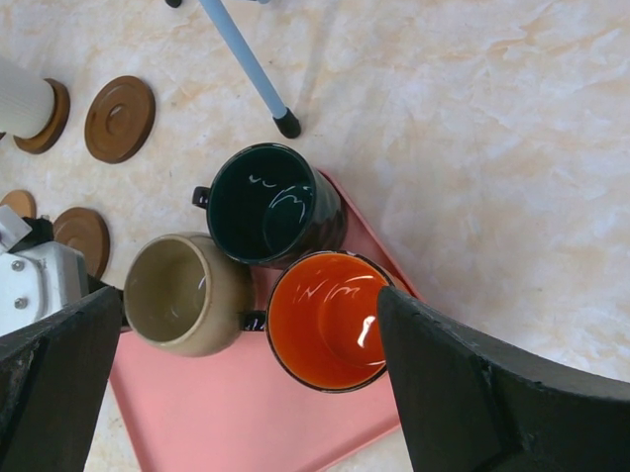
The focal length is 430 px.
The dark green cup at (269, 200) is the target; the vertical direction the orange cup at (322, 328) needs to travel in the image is up.
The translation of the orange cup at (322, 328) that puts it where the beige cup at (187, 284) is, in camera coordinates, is 11.1 cm to the left, 2.9 cm up and 4.4 cm forward.
